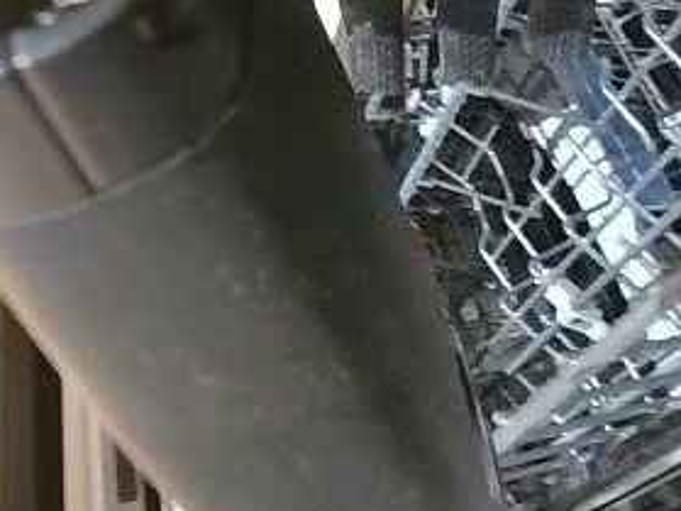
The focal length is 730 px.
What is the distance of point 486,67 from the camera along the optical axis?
0.15m

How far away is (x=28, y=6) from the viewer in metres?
0.05

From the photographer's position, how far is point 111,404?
6.6cm

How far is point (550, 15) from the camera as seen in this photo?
0.14 meters

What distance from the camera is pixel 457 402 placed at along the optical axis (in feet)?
0.27

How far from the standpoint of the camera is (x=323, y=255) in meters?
0.06

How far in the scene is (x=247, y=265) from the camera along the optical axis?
56 mm

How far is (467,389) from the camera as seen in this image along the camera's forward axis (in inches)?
3.37

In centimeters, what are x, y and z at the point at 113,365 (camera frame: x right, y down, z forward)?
(-1.8, 0.9, 6.1)

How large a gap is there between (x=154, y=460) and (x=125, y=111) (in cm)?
3.6

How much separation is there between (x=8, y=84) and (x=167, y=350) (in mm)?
24

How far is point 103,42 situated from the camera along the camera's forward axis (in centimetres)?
4.5

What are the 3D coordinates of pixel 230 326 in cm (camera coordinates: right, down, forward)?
(-0.8, 0.5, 5.9)

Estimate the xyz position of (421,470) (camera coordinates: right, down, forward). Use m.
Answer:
(0.009, 0.023, 0.079)
